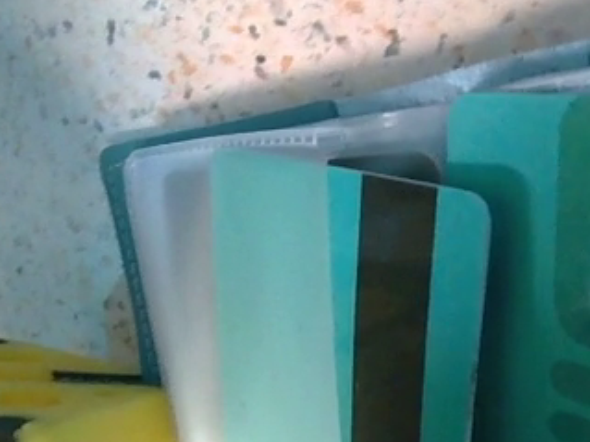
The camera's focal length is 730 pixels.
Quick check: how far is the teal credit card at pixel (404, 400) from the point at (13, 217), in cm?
11.8 centimetres
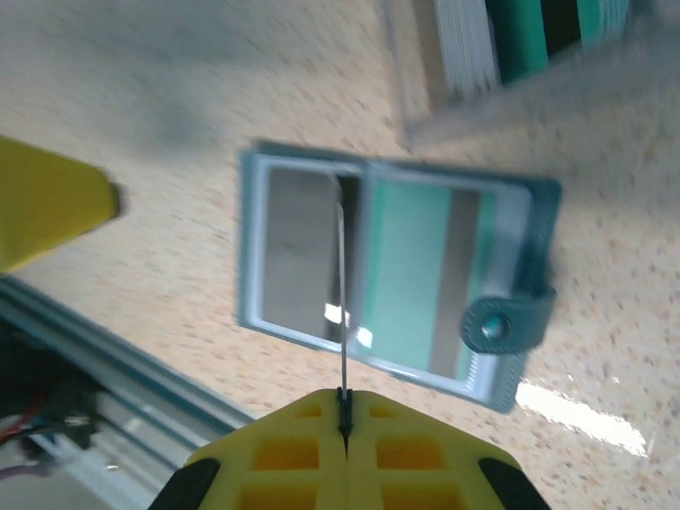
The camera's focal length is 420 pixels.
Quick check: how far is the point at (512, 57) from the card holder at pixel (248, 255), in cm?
16.4 centimetres
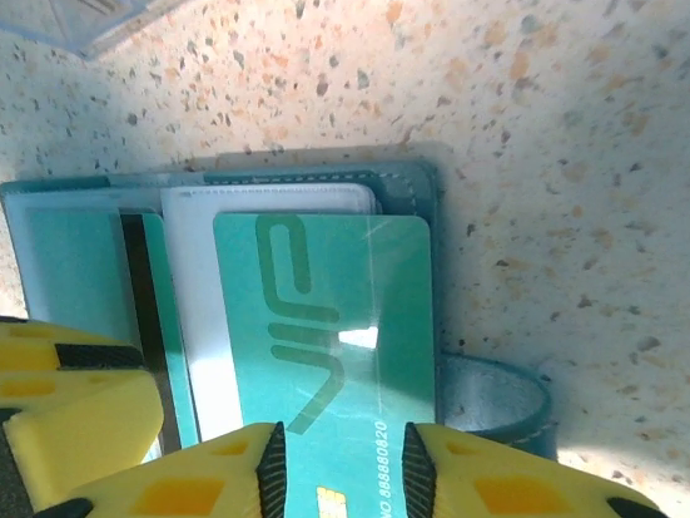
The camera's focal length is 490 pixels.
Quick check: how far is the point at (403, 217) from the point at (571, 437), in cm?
5.6 centimetres
